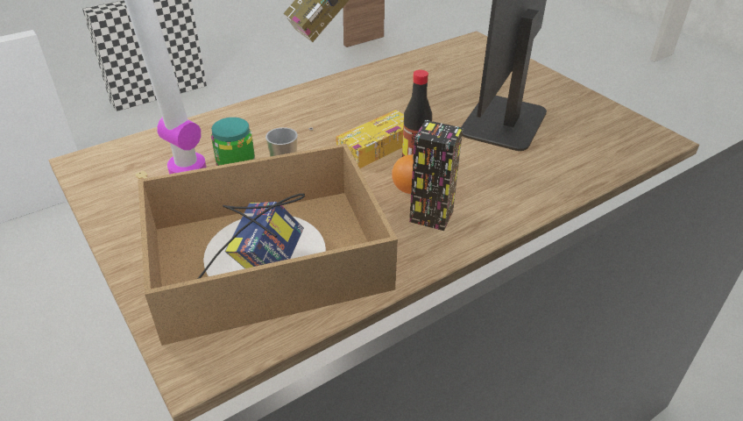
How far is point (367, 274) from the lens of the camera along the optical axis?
1.042 metres

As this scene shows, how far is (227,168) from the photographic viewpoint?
1.170 meters

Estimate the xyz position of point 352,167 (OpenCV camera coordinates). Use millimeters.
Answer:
(-36, -82, 1182)

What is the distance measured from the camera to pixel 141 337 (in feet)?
3.291

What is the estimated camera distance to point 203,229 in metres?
1.205

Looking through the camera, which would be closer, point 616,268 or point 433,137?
point 616,268

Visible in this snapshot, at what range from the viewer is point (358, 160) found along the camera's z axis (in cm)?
135.3

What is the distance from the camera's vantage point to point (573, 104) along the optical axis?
1.599m

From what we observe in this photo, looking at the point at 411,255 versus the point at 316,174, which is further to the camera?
the point at 316,174

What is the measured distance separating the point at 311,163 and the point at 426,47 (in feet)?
2.625

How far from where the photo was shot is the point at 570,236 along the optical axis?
0.881m

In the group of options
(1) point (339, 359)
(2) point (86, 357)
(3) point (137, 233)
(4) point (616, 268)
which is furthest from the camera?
(2) point (86, 357)

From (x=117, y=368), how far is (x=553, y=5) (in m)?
3.730

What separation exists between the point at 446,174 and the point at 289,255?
1.047 ft

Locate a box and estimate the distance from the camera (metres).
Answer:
[435, 174], 1.135 metres

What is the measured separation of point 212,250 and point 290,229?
0.164 metres

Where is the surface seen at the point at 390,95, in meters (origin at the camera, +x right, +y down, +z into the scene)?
(0.050, -0.305, 1.631)

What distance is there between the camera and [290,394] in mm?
676
